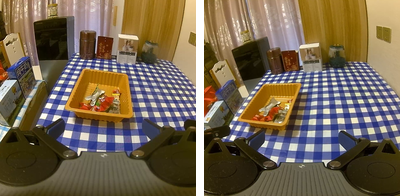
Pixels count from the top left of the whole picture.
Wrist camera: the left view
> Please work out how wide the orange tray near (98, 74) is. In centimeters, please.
21.7
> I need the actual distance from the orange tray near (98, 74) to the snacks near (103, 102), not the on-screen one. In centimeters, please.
18.5
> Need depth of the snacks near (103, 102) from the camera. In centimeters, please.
42.3
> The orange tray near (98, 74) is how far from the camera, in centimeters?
56.1
